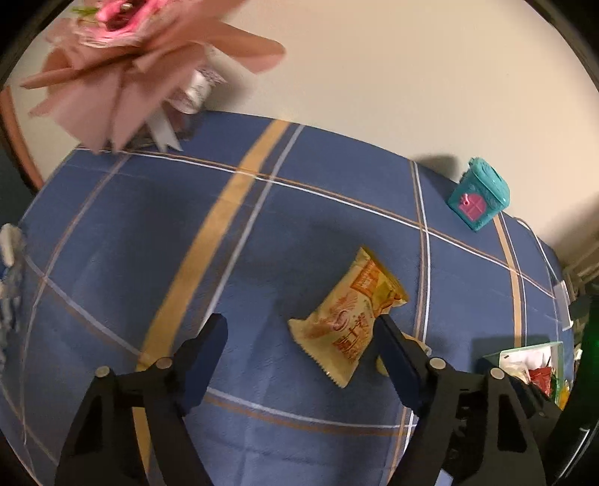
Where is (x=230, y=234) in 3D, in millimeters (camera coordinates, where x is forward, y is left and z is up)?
(216, 66, 21)

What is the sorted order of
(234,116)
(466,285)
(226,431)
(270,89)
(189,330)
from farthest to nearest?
1. (234,116)
2. (270,89)
3. (466,285)
4. (189,330)
5. (226,431)

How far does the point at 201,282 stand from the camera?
0.19 m

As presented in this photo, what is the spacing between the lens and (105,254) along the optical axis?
180 millimetres

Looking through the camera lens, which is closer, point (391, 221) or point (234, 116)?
point (391, 221)

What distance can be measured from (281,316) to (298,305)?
1.8 cm

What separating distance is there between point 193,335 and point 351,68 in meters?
0.38

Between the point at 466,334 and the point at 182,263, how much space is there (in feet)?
1.01

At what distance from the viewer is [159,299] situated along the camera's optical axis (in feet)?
0.57

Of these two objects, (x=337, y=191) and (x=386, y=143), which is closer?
(x=337, y=191)

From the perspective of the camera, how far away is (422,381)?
0.06 metres

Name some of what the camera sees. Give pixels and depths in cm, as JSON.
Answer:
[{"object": "yellow snack packet", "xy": [346, 317], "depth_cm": 15.7}]

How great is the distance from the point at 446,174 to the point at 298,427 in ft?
1.43

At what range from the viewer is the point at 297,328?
16.1 centimetres

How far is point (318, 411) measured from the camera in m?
0.15

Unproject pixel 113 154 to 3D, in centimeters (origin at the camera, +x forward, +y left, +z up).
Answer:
(25.1, 29.6, 16.3)

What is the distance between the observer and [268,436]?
13.6 centimetres

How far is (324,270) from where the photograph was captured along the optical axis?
0.698 ft
